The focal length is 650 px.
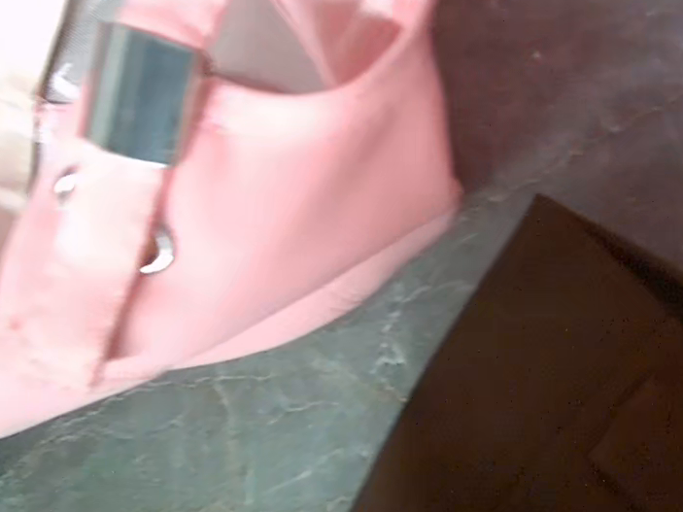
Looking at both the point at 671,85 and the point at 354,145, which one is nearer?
the point at 354,145

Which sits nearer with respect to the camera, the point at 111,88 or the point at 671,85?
the point at 111,88

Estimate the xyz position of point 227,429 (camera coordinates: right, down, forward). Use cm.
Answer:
(-3.4, 5.0, 20.7)

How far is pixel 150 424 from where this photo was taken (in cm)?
21.7

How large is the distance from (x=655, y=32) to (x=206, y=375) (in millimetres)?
165

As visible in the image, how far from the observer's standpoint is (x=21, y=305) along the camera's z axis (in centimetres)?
12.7

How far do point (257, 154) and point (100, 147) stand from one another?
0.093ft

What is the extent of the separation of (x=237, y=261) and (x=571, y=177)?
103 millimetres

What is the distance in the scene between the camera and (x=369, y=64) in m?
0.117

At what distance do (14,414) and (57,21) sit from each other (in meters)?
0.152

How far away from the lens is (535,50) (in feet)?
0.618

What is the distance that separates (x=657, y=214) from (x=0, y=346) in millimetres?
158

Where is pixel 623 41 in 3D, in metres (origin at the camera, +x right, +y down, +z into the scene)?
(0.081, -0.057, 0.179)

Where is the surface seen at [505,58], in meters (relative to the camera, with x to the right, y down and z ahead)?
(0.050, -0.055, 0.191)

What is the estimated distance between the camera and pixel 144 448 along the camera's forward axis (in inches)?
8.52

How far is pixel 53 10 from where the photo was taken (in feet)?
0.781

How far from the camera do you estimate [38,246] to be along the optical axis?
5.00 inches

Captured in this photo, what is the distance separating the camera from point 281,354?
0.204 meters

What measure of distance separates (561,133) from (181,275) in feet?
0.376

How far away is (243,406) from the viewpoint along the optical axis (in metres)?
0.206
